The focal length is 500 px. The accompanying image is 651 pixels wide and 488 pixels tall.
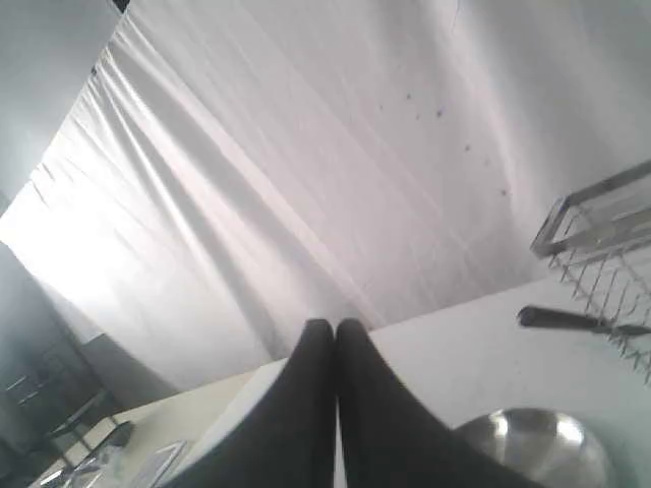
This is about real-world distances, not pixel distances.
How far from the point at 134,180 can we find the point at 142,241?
0.223 meters

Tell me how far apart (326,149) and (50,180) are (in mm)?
1023

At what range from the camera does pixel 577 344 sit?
683 mm

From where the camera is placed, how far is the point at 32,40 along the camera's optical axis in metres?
1.487

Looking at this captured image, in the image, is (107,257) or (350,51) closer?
(350,51)

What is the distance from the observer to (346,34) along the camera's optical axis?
880 millimetres

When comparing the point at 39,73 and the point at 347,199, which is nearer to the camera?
the point at 347,199

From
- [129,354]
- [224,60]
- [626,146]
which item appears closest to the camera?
[626,146]

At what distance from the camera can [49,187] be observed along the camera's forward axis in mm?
1605

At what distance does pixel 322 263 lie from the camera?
48.01 inches

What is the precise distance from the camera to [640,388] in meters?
0.546

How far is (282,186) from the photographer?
114.0cm

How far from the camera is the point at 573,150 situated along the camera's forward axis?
31.65 inches

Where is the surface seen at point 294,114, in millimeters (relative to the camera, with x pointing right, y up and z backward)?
(-60, 216, -1018)

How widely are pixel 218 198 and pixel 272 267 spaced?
8.99 inches

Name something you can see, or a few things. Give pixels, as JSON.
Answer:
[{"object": "knife handle", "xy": [554, 319]}]

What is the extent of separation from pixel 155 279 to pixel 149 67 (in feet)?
2.375

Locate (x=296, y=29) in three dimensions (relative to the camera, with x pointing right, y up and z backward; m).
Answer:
(-0.050, 0.349, -0.921)
